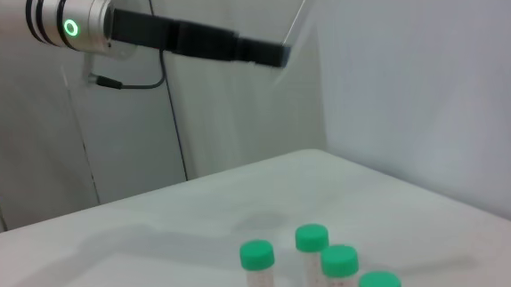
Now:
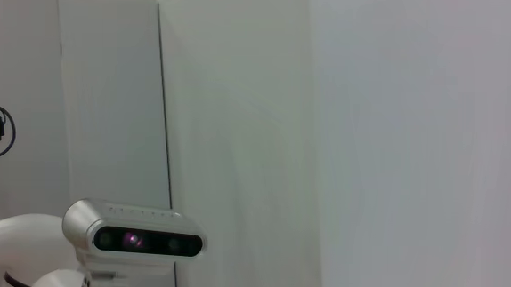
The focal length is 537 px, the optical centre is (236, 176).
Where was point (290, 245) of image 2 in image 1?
[282, 33]
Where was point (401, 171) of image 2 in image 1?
out of view
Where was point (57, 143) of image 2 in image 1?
out of view
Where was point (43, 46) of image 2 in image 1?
out of view
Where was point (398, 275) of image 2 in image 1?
[396, 23]
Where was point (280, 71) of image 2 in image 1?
out of view
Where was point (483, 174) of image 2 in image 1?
out of view
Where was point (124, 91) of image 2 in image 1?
out of view
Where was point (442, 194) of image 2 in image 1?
out of view
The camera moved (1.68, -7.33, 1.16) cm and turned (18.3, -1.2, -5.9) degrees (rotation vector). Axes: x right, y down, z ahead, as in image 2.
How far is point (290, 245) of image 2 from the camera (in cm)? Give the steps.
Match in image 1: (282, 33)
Lens distortion: small
With the camera's turn undone = (282, 33) rotated by (-18.3, 1.2, 5.9) degrees = (297, 213)
Disparity in y = 213 - 245 = -32 px
Pixels from centre = 213 - 176 = 37 px
Depth = (focal length * move down - pixels from centre * move ahead) / disparity = (537 * (-7.33) - 37 * 1.16) / (-32) = (-3936.21 - 42.92) / (-32) = -3979.13 / (-32) = 124.3 cm
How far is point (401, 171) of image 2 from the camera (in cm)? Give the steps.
Match in image 1: out of view, so can't triangulate
Depth ~ 65.7 cm
